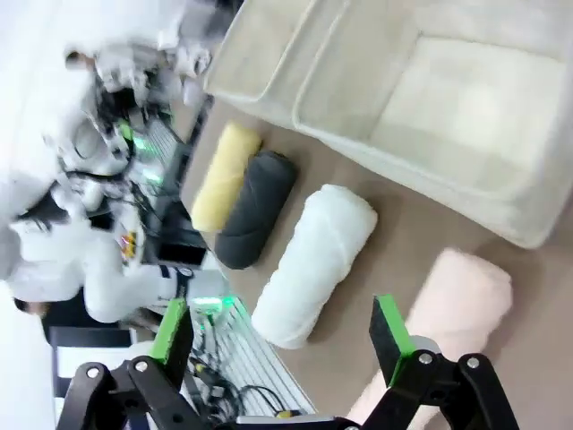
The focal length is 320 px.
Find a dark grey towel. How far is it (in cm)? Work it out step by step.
Position in the image: (271, 174)
Edge pixels: (228, 266), (280, 155)
Span in pixels = √((280 - 228)² + (266 - 155)²) = 123 px
Actual span ≈ 20.5 cm
Distance = focal length × actual span / span in pixels = 320 × 20.5 / 123 = 53.3 cm
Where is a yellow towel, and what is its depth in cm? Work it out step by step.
Position in the image: (239, 142)
Edge pixels: (200, 230), (245, 128)
Span in pixels = √((245 - 200)² + (230 - 128)²) = 111 px
Actual span ≈ 22.3 cm
Distance = focal length × actual span / span in pixels = 320 × 22.3 / 111 = 64.3 cm
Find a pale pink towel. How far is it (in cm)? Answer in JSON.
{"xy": [464, 299], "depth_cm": 21.7}
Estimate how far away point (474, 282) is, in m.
0.214
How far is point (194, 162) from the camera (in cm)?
93.6
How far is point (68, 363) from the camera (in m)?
0.930
